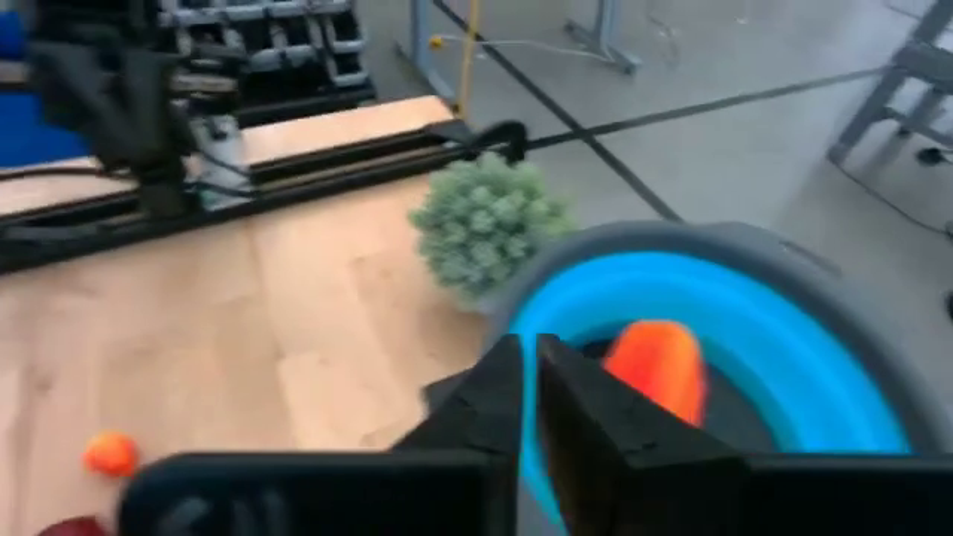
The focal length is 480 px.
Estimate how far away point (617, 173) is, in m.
2.100
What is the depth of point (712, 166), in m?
2.227
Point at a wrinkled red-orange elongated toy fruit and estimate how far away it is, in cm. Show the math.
Position in the image: (652, 359)
Opposite edges: (620, 335), (704, 385)
Size in pixels = sqrt((704 - 620)^2 + (385 - 335)^2) = 98 px
Actual size: about 4.7 cm
Distance from the camera = focal length * actual size / size in pixels = 480 * 4.7 / 98 = 23.0 cm
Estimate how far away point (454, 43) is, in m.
2.838
